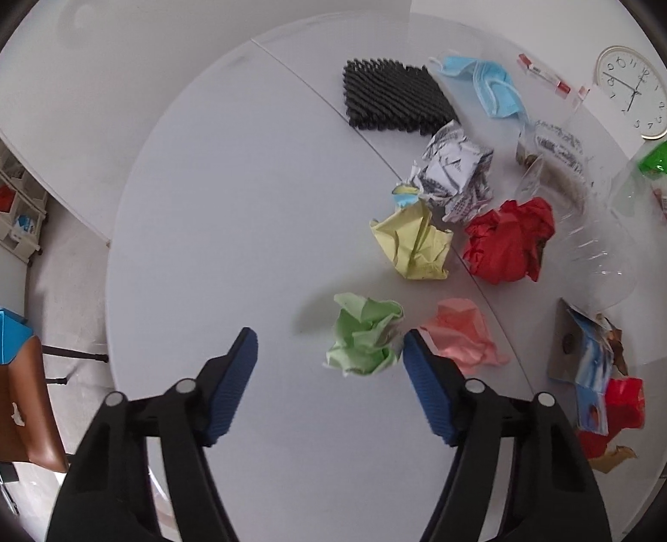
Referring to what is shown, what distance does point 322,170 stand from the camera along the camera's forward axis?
184mm

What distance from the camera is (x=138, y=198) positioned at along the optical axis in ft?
0.577

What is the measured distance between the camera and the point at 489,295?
0.150 metres

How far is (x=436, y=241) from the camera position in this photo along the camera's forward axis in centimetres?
13.7

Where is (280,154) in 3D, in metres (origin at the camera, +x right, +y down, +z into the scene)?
(-0.041, -0.091, 0.190)

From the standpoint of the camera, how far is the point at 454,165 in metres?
0.127

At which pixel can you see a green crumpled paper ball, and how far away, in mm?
(366, 334), 117 mm

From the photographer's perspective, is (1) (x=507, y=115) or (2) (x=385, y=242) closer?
(2) (x=385, y=242)

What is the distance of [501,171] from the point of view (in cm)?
19.3

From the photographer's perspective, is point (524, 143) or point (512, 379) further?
point (524, 143)

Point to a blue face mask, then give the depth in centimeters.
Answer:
(490, 83), 21.3 centimeters

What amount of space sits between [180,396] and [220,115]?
25.5 centimetres

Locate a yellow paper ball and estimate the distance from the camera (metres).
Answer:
(414,245), 0.142 metres

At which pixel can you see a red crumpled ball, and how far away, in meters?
(508, 240), 0.123 meters

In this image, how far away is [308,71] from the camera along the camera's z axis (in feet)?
0.813

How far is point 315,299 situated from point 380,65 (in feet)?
0.866

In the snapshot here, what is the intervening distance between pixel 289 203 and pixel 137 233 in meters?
0.125

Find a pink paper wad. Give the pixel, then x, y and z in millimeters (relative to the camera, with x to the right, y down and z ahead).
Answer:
[462,334], at (65, 32, 119)

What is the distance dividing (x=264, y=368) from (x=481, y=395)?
0.353 ft

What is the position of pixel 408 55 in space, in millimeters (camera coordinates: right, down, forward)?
(114, -319, 283)

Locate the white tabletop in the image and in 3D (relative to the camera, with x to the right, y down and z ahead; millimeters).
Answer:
(231,231), at (-67, -26, 164)

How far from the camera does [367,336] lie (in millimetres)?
117

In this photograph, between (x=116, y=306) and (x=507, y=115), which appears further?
(x=507, y=115)
